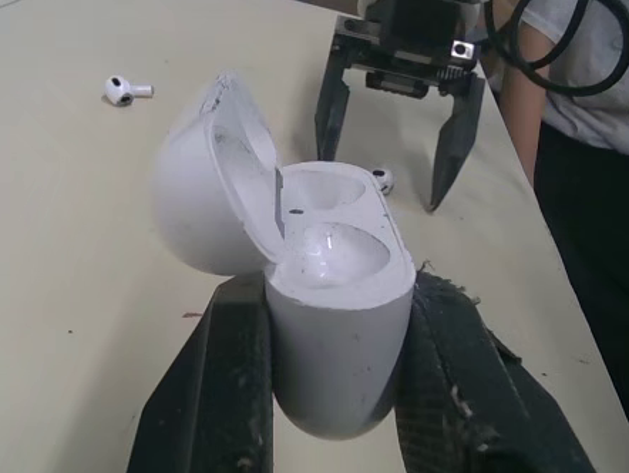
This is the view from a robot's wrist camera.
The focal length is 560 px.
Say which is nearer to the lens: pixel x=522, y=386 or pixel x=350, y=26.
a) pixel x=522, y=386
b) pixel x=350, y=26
a) pixel x=522, y=386

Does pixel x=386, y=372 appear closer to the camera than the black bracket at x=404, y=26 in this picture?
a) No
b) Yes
b) Yes

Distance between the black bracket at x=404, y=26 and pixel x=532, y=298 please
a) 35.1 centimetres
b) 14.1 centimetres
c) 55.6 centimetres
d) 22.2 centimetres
b) 14.1 centimetres

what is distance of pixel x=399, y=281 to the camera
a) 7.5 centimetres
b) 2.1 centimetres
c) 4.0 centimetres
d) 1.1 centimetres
a) 7.5 centimetres

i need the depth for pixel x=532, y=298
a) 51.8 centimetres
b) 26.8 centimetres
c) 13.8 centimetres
b) 26.8 centimetres

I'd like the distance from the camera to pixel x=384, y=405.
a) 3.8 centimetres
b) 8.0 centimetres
b) 8.0 centimetres

